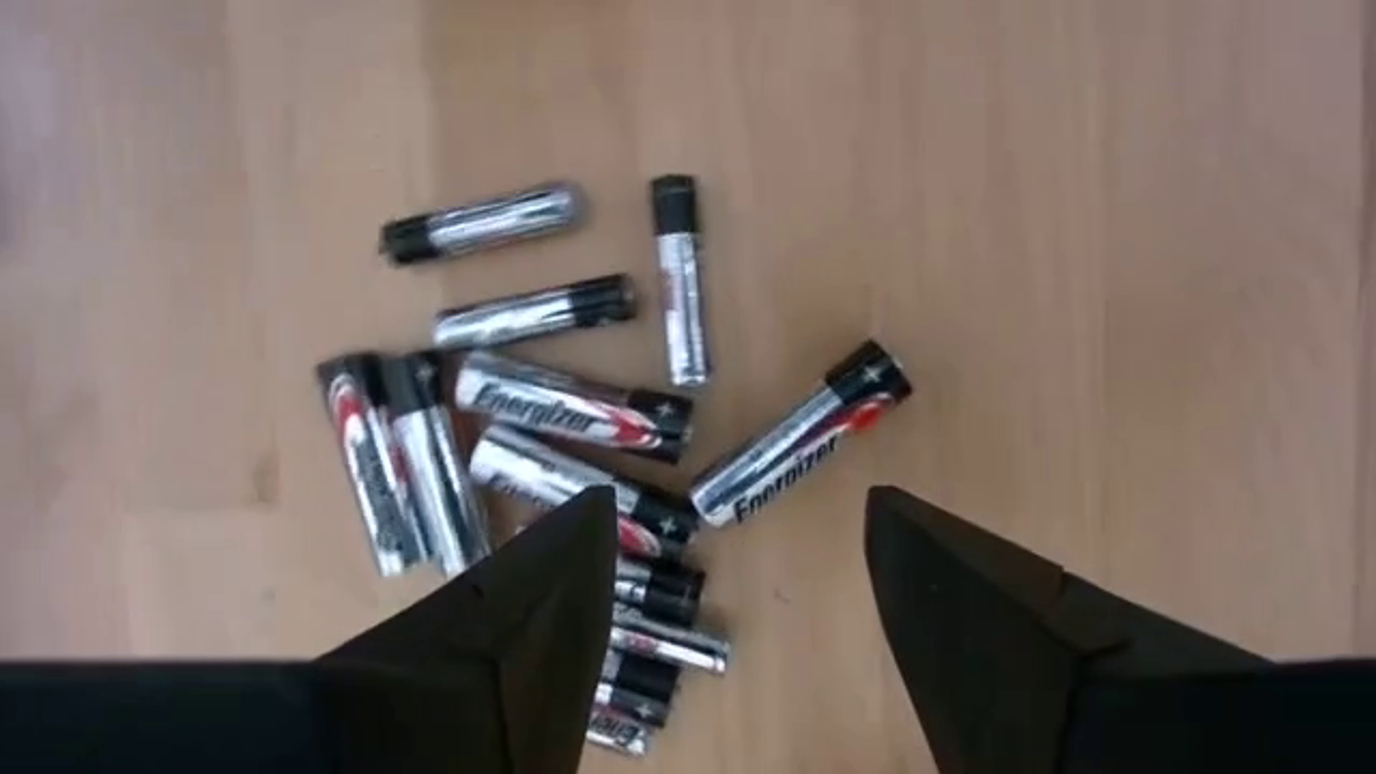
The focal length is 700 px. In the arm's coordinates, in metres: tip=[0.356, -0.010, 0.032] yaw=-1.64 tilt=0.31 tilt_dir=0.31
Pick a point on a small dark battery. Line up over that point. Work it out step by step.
Small dark battery: at (538, 211)
Where the gripper would land: (763, 480)
Offset right in the picture ≈ -0.046 m
Offset up in the picture ≈ 0.054 m
Picture right, in the arm's axes = (cos(yaw), sin(yaw)) = (cos(-1.64), sin(-1.64)) = (-0.069, -0.998)
Picture up, in the arm's axes = (-sin(yaw), cos(yaw)) = (0.998, -0.069)
Move = offset right × picture right + offset up × picture up = -0.046 × (-0.069, -0.998) + 0.054 × (0.998, -0.069) = (0.057, 0.042) m
Target = tip + move = (0.356, -0.010) + (0.057, 0.042) = (0.413, 0.032) m
Length of the move = √(0.057² + 0.042²) = 0.071 m
Lined up before moving (within 0.02 m)? 0.071 ≥ 0.02, so no
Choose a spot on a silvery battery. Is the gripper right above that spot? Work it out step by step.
Silvery battery: at (867, 388)
Where the gripper would land: (763, 480)
Offset right in the picture ≈ 0.020 m
Offset up in the picture ≈ 0.018 m
Picture right, in the arm's axes = (cos(yaw), sin(yaw)) = (cos(-1.64), sin(-1.64)) = (-0.069, -0.998)
Picture up, in the arm's axes = (-sin(yaw), cos(yaw)) = (0.998, -0.069)
Move = offset right × picture right + offset up × picture up = 0.020 × (-0.069, -0.998) + 0.018 × (0.998, -0.069) = (0.017, -0.021) m
Target = tip + move = (0.356, -0.010) + (0.017, -0.021) = (0.373, -0.031) m
Length of the move = √(0.017² + (-0.021)²) = 0.027 m
Lined up (within 0.02 m)? 0.027 ≥ 0.02, so no
